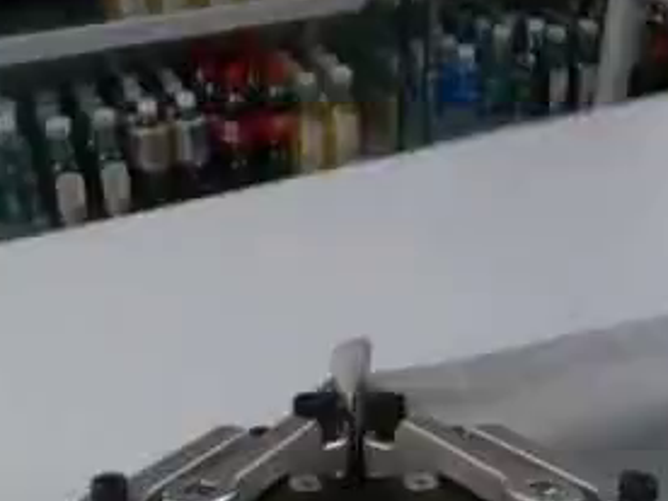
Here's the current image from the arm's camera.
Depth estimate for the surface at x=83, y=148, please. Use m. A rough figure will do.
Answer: 1.3m from the camera.
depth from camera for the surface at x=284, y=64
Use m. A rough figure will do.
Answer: I'd say 1.4m.
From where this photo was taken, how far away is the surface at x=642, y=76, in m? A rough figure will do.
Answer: 1.7m, roughly.
